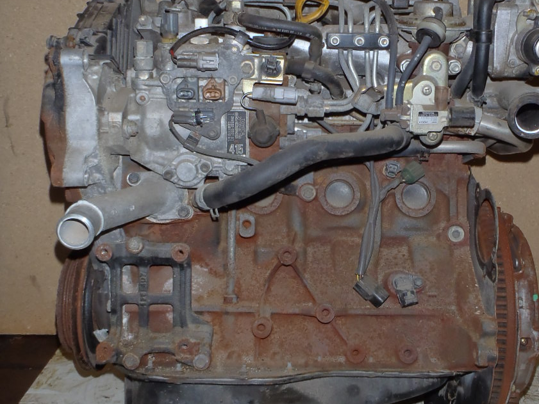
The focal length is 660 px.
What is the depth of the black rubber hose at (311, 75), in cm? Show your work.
Edge pixels: (287, 60), (344, 91)
Actual span ≈ 8.0 cm
Span in pixels = √((344 - 287)² + (91 - 60)²) = 65 px
Distance from the camera = focal length · actual span / span in pixels = 660 · 8.0 / 65 = 81.2 cm
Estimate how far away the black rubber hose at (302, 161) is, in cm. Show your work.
Edge pixels: (194, 197), (404, 129)
Actual span ≈ 25.2 cm
Span in pixels = √((404 - 194)² + (197 - 129)²) = 221 px
Distance from the camera = focal length · actual span / span in pixels = 660 · 25.2 / 221 = 75.3 cm
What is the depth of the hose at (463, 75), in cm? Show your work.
Edge pixels: (475, 48), (451, 97)
Actual span ≈ 7.0 cm
Span in pixels = √((475 - 451)² + (97 - 48)²) = 55 px
Distance from the camera = focal length · actual span / span in pixels = 660 · 7.0 / 55 = 84.0 cm
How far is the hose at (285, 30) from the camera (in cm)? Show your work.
Edge pixels: (238, 14), (321, 55)
Actual span ≈ 10.9 cm
Span in pixels = √((321 - 238)² + (55 - 14)²) = 93 px
Distance from the camera = focal length · actual span / span in pixels = 660 · 10.9 / 93 = 77.4 cm
